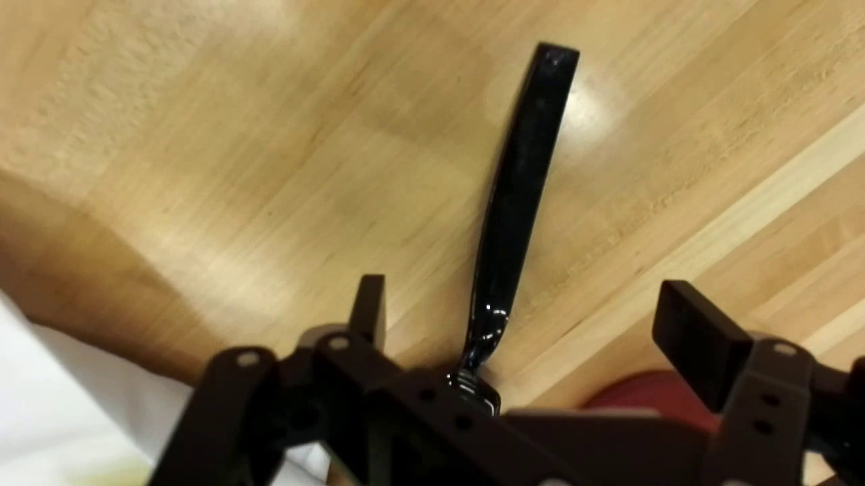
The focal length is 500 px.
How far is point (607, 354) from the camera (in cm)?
27.5
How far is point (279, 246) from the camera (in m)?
0.20
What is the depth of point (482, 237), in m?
0.21
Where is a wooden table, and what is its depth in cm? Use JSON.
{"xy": [305, 169], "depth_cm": 18.8}
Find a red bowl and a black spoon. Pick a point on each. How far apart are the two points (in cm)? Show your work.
Red bowl: at (643, 392), depth ≈ 27.6 cm
Black spoon: at (514, 208), depth ≈ 19.9 cm
Gap in the image plane ≈ 12.8 cm
Depth gap = 27.6 - 19.9 = 7.7 cm
Distance = sqrt(gap in the image plane^2 + depth gap^2) = sqrt(12.8^2 + 7.7^2) = 14.9 cm
